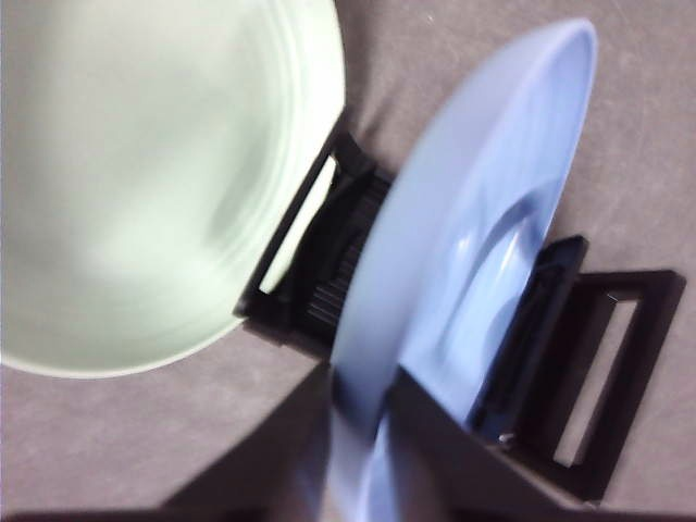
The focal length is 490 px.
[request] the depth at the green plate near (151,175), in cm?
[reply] About 21.0 centimeters
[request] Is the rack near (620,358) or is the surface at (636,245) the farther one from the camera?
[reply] The surface at (636,245)
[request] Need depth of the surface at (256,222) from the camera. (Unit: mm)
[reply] About 249 millimeters
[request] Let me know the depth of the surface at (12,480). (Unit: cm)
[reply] About 23.4 centimeters
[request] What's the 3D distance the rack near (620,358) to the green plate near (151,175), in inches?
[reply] About 9.3 inches
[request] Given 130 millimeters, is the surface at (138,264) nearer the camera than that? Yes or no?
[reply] No
